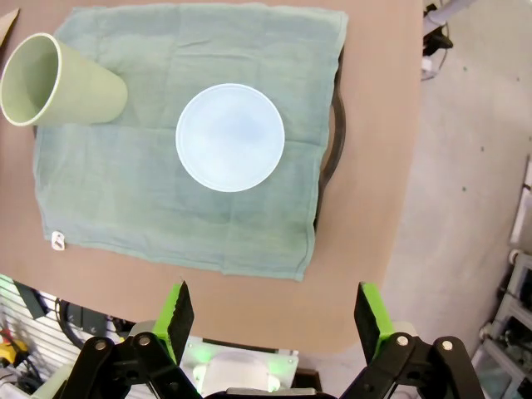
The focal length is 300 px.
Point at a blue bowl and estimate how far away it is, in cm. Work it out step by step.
Pixel: (230, 137)
Endpoints: (175, 137), (284, 137)
Span in the image = 284 - 175 = 109 px
Real span ≈ 11.4 cm
Depth = focal length × real span / span in the image = 300 × 11.4 / 109 = 31.4 cm
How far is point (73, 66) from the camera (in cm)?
19.9
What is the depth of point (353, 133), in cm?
35.8
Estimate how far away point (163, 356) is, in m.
0.080
